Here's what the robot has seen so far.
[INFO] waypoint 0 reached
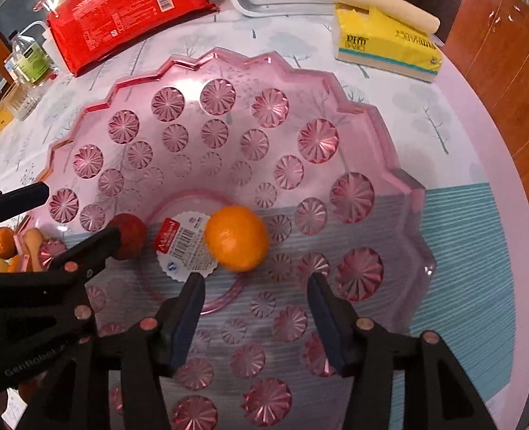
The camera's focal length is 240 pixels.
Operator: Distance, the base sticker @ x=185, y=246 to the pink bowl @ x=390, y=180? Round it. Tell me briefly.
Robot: Looks like 14 cm.
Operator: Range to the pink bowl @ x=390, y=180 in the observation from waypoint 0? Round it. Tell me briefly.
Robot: 11 cm from the camera.
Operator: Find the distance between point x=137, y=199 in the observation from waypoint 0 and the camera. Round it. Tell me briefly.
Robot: 18 cm.
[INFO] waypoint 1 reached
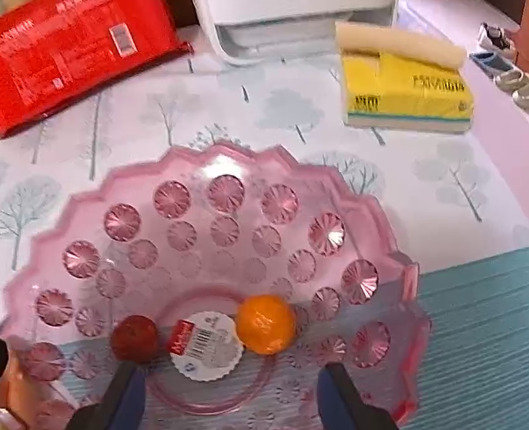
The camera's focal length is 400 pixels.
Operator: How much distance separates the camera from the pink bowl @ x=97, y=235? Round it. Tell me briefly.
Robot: Close to 29 cm.
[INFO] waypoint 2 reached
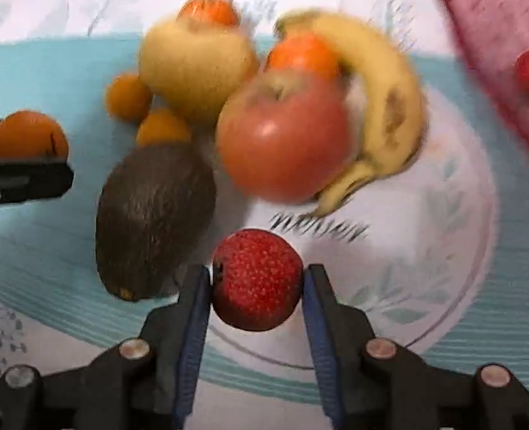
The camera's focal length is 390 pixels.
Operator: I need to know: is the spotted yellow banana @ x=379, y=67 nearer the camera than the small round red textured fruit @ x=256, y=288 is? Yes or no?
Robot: No.
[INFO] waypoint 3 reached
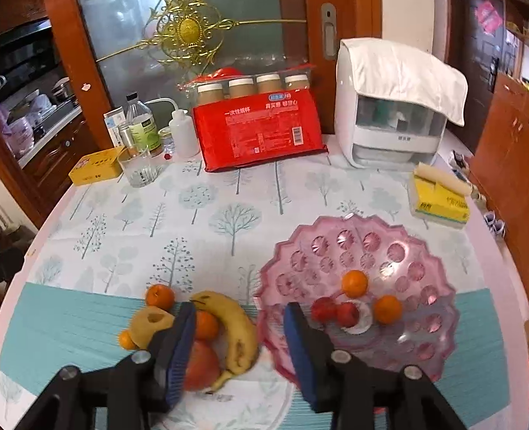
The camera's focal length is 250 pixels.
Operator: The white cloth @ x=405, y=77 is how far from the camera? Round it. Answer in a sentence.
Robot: The depth is 38 cm.
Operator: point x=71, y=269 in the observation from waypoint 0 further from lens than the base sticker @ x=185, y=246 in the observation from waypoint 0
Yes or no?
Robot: No.
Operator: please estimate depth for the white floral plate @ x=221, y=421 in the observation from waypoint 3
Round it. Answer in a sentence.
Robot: The white floral plate @ x=221, y=421 in the observation from waypoint 3 sits about 23 cm away.
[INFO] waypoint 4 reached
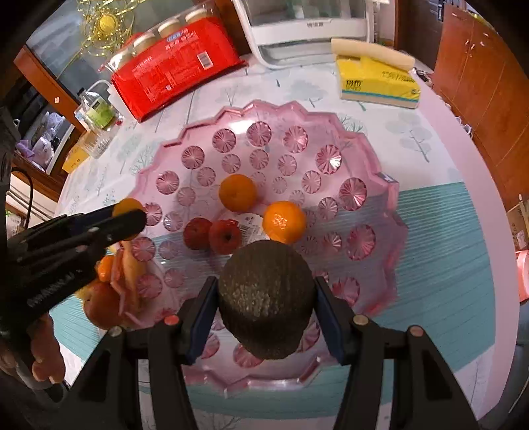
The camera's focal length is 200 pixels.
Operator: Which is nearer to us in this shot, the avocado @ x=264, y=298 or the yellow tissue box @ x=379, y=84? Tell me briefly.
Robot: The avocado, it seems.
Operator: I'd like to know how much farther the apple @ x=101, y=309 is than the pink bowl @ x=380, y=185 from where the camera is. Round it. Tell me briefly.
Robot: 4 cm farther.
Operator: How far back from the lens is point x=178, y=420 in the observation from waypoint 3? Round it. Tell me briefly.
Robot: 23 cm, roughly.
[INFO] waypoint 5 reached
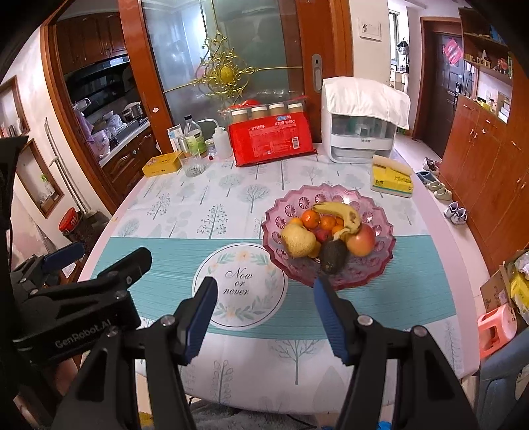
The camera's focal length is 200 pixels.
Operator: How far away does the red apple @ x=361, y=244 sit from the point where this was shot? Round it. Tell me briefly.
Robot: Close to 35 cm.
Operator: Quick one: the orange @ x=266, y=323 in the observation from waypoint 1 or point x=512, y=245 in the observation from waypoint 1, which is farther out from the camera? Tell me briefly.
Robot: Probably point x=512, y=245 in the observation from waypoint 1.
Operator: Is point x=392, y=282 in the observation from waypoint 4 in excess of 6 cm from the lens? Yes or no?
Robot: Yes.
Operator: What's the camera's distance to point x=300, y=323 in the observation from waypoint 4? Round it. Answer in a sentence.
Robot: That's 9 cm.
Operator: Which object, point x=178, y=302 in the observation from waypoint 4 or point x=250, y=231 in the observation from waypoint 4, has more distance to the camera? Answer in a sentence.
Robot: It would be point x=250, y=231 in the observation from waypoint 4.
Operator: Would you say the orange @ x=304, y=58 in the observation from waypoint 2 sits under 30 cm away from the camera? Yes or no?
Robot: Yes.
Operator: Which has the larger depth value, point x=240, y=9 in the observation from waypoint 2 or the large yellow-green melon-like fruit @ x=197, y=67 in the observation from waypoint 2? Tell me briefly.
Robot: Probably point x=240, y=9 in the observation from waypoint 2.
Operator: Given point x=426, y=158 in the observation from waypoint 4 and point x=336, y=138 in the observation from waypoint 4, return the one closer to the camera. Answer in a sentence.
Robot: That would be point x=336, y=138 in the observation from waypoint 4.
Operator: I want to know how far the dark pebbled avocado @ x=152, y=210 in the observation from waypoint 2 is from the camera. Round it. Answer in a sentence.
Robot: It's 16 cm away.
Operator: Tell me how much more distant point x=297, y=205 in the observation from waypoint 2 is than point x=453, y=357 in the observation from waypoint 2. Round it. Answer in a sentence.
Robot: Point x=297, y=205 in the observation from waypoint 2 is 4 cm farther back.
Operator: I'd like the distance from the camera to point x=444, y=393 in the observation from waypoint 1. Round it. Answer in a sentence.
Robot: Its depth is about 24 cm.
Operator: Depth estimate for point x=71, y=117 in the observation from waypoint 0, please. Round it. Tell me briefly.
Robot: Maybe 25 cm.
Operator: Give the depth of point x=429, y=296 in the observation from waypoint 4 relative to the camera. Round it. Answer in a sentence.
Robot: It's 15 cm away.
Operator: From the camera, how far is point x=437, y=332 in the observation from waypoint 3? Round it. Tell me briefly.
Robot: Depth: 25 cm.
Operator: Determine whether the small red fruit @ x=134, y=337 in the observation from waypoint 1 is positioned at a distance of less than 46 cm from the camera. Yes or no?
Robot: Yes.
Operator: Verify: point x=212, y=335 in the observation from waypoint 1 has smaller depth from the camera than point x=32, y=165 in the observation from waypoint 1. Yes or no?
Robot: Yes.
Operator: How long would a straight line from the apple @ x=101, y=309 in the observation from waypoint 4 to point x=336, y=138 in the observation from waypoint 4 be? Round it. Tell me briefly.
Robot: Around 33 cm.
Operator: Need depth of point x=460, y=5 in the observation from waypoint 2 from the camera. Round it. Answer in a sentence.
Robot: Point x=460, y=5 in the observation from waypoint 2 sits about 18 cm away.
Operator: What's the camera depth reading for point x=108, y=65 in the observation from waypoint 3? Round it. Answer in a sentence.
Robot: The camera is 55 cm from point x=108, y=65 in the observation from waypoint 3.
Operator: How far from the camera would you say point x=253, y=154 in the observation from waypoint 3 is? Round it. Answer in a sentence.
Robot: It's roughly 56 cm from the lens.
